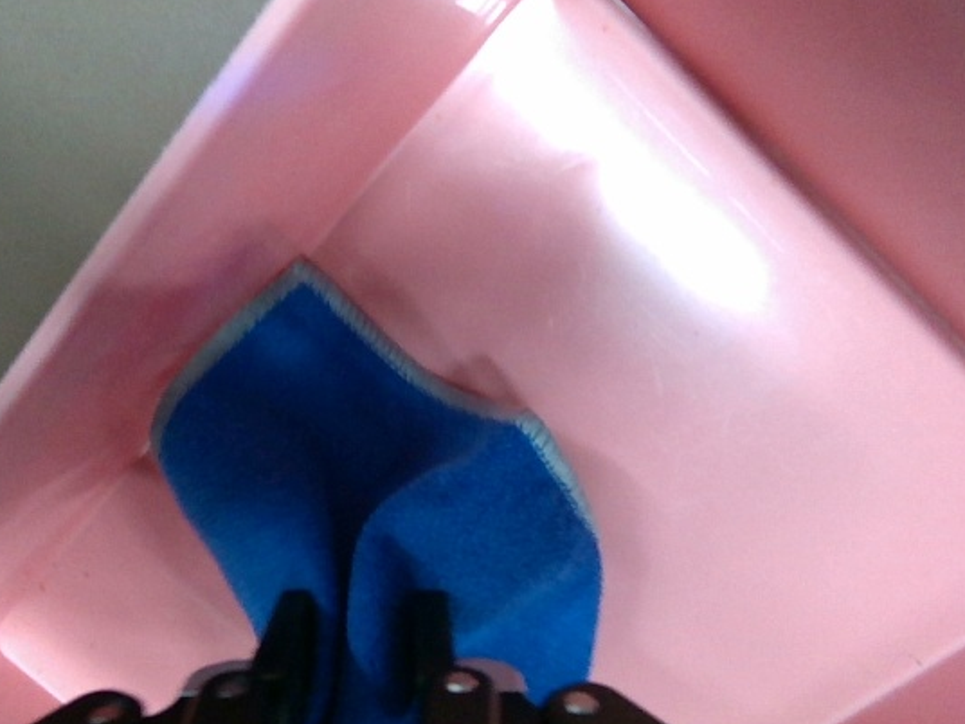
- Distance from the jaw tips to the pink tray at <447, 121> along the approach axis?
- The pink tray at <447, 121> is 3.6 cm ahead.
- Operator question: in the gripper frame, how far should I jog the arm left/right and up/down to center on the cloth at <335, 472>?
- Shift 0.8 cm left and 3.0 cm up.
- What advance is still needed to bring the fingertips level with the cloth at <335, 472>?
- About 2.5 cm.
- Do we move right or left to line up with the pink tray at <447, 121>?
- right
